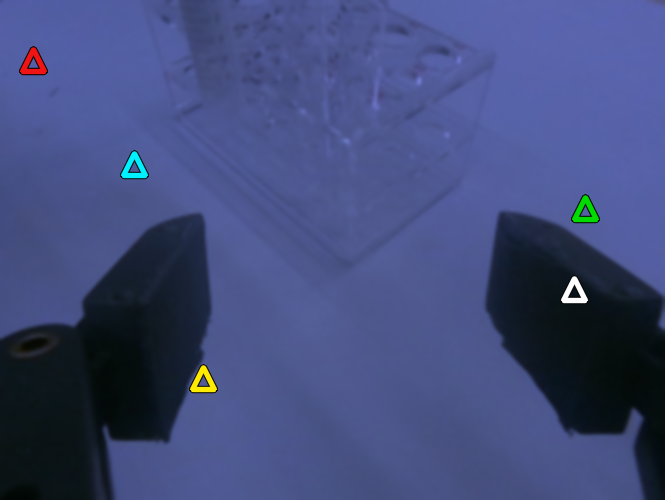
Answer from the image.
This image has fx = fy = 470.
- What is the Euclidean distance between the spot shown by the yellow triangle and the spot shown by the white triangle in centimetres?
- roughly 14.6cm
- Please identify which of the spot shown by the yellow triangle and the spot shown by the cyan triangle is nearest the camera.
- the spot shown by the yellow triangle
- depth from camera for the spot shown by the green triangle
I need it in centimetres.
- roughly 23.8cm
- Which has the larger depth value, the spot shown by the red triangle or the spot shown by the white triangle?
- the spot shown by the red triangle
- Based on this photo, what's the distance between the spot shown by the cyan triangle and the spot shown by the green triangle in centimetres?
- roughly 23.8cm
